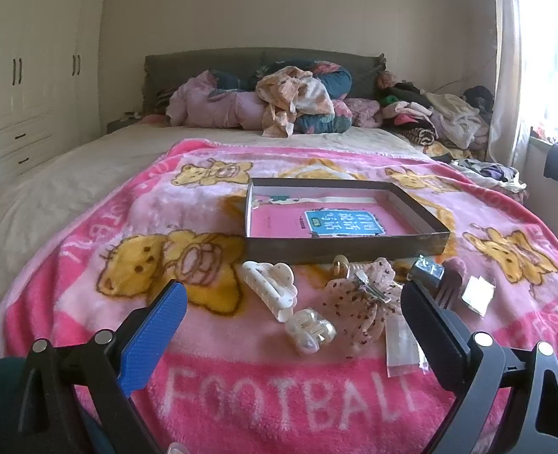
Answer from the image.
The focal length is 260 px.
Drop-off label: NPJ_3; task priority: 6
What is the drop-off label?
NPJ_3
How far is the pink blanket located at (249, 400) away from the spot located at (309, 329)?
Around 82 mm, point to point.
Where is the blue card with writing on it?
The blue card is inside the shallow dark-edged box.
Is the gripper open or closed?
It is open.
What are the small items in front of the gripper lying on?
They are lying on a pink blanket with yellow cartoon animals, spread on a bed.
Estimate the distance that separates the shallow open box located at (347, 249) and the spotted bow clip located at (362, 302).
About 99 mm, straight-line.
